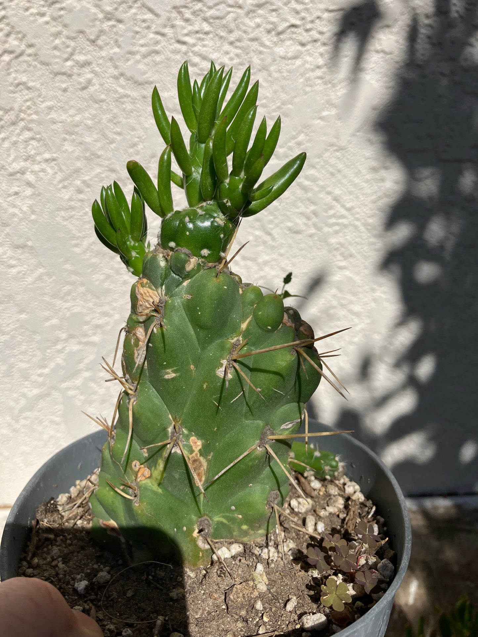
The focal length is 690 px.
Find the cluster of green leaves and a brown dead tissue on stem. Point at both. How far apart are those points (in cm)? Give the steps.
Cluster of green leaves: at (216, 148), depth ≈ 23.2 cm
Brown dead tissue on stem: at (197, 459), depth ≈ 25.4 cm
Gap across the image ≈ 11.0 cm
Depth gap = 25.4 - 23.2 = 2.2 cm
Straight-line distance = √(gap across the image² + depth gap²) = √(11.0² + 2.2²) = 11.2 cm
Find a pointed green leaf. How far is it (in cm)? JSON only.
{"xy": [209, 107], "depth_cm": 23.8}
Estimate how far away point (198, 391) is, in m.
0.246
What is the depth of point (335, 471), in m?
0.335
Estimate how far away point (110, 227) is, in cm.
26.2
